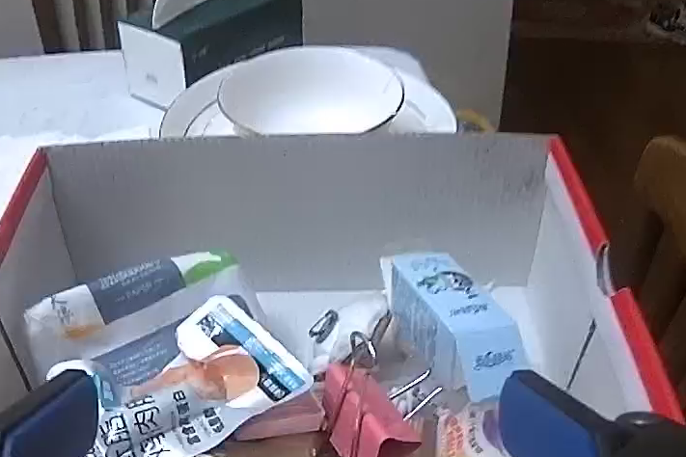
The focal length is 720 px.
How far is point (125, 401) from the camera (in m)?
0.304
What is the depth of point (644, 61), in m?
2.323
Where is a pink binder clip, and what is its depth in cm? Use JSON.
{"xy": [365, 417], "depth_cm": 29.3}
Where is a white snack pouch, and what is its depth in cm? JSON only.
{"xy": [173, 402], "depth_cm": 29.9}
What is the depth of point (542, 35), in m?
2.468
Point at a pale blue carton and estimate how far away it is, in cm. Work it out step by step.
Location: (449, 316)
Edge pixels: (415, 353), (491, 291)
Apparent span = sqrt((491 - 415)^2 + (353 - 291)^2) = 98 px
Actual span: about 4.3 cm
Distance = focal length * actual span / apparent span = 720 * 4.3 / 98 = 31.6 cm
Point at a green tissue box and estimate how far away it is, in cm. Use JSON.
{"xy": [210, 31], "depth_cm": 56.4}
